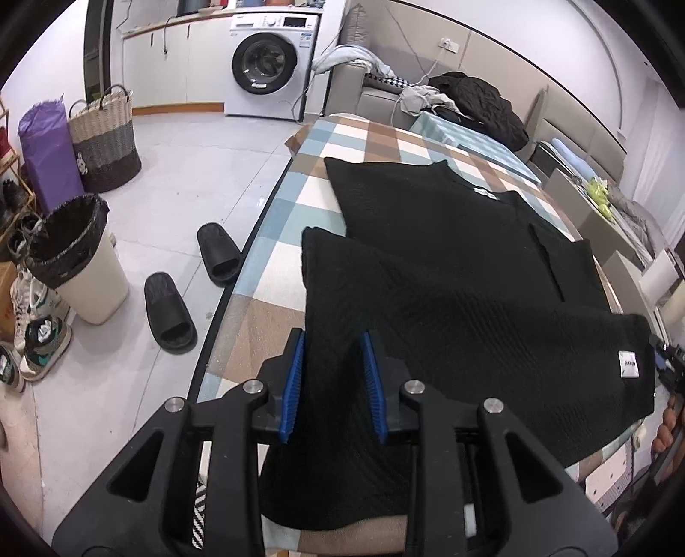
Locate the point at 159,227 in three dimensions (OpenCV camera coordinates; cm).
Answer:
(-75.7, -18.3, 94.3)

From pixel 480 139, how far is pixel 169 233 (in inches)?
66.65

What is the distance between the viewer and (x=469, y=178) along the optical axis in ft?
1.58

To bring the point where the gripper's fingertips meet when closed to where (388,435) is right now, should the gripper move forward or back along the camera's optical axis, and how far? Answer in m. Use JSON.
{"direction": "back", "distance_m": 0.069}

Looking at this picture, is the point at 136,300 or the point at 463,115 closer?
the point at 136,300

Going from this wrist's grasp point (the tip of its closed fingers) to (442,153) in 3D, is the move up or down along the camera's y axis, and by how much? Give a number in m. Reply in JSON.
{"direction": "up", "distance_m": 0.314}

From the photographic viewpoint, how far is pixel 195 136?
5.298 feet

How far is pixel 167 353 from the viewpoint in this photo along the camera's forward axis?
0.62 metres

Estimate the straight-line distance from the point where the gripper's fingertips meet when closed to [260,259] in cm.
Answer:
12.6

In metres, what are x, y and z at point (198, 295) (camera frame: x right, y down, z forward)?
(-0.450, 0.085, 0.778)

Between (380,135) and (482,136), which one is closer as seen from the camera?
(380,135)

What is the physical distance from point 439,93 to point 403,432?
2.06 metres

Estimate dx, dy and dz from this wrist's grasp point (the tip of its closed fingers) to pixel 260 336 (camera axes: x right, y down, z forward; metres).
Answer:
(-0.053, 0.013, 0.049)

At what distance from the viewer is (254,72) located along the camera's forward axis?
1773mm

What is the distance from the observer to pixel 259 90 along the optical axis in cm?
180.8

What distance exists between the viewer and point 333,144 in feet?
1.45

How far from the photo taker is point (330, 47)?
1509 mm

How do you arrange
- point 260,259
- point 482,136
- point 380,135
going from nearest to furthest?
point 260,259
point 380,135
point 482,136

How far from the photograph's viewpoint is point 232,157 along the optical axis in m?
1.45

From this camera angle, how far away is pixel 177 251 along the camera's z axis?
883 mm

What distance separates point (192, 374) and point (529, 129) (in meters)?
3.62

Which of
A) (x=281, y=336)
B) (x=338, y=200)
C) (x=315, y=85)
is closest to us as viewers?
(x=281, y=336)

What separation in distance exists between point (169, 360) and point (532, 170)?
3.28 m

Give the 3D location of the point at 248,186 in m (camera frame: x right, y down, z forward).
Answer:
(-0.442, -0.427, 1.247)

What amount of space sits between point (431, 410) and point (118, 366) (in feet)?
2.82

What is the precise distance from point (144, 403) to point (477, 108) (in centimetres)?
252.7

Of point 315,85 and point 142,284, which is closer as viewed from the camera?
point 142,284
